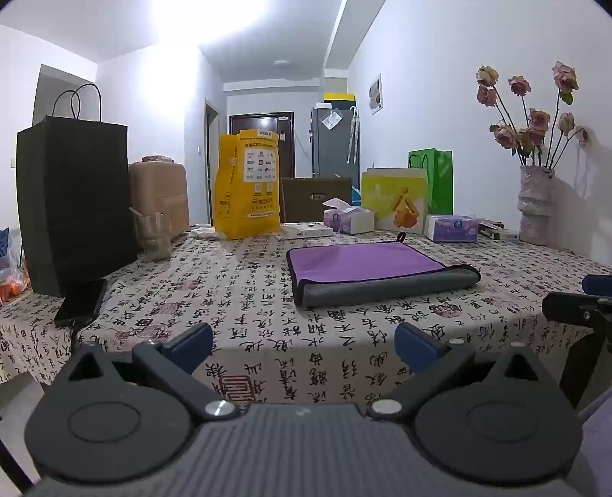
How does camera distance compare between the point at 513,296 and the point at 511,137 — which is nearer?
the point at 513,296

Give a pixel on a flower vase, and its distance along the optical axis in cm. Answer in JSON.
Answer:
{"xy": [536, 207], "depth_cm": 61.6}

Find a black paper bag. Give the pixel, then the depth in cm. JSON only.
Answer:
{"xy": [73, 199], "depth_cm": 38.0}

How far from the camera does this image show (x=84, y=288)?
37.8cm

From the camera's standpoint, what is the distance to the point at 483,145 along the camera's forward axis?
1.013 metres

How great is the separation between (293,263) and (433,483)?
494 millimetres

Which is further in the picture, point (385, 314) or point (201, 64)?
point (201, 64)

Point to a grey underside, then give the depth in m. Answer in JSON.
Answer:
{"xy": [376, 288], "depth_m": 0.369}

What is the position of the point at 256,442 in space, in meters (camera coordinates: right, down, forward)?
(-0.010, 0.037, 0.047)

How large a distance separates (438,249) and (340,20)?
2.766m

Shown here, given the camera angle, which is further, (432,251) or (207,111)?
(207,111)

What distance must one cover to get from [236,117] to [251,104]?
35.2 cm

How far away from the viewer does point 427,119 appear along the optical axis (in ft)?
4.894

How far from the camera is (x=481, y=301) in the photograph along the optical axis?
34.4 centimetres

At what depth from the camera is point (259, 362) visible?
0.270 metres

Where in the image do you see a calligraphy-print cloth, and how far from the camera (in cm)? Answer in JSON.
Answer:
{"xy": [237, 291], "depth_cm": 41.4}

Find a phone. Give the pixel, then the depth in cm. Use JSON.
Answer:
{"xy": [82, 302], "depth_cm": 32.7}

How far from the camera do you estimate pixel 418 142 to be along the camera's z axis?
166.9 cm

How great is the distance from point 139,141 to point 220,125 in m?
1.959

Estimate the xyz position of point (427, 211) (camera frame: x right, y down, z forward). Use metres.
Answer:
(0.362, -0.128, 0.786)

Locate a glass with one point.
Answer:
(155,237)

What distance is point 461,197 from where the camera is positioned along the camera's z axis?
1255 millimetres

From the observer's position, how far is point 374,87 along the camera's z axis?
2338 mm
